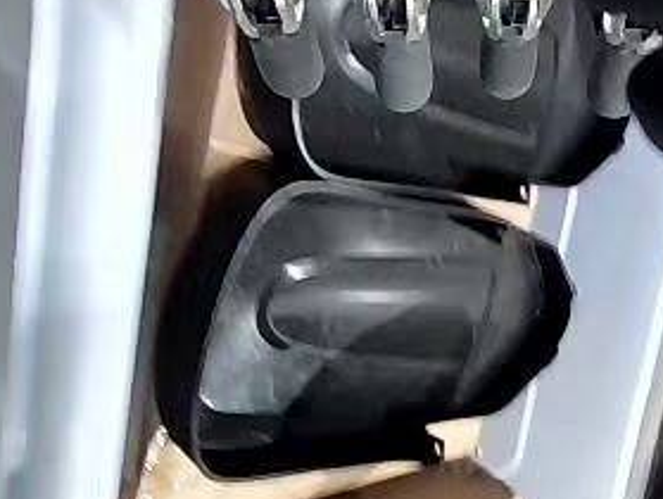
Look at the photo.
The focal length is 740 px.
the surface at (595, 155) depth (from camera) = 48 cm
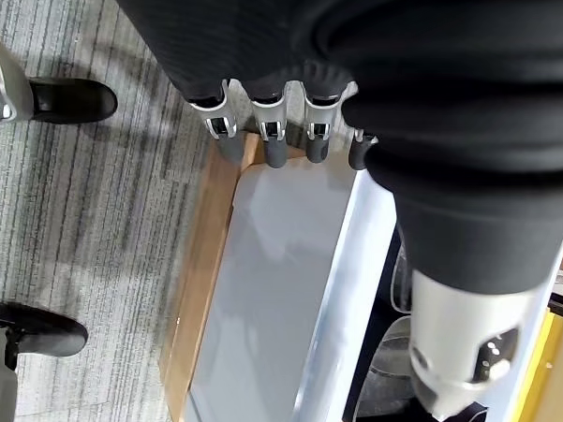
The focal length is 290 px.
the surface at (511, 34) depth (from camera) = 4 cm
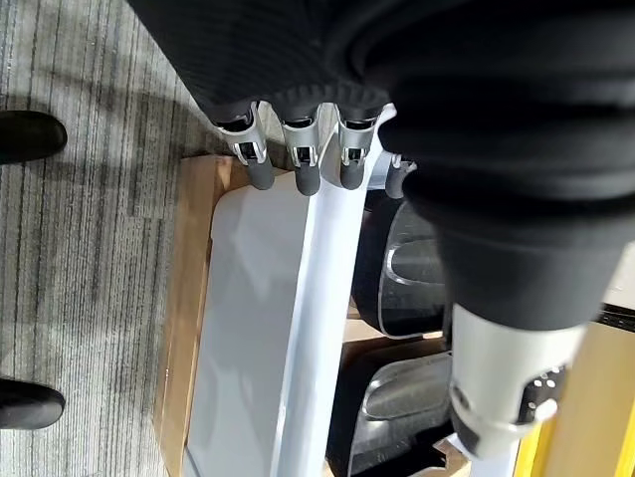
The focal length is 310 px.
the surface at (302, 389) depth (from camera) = 19 cm
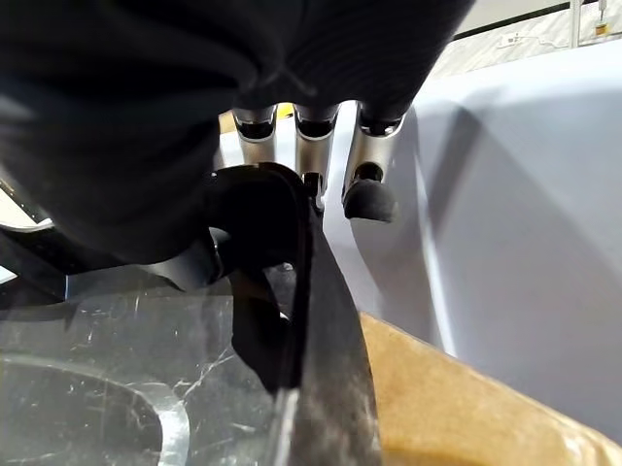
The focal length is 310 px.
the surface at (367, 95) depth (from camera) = 8 cm
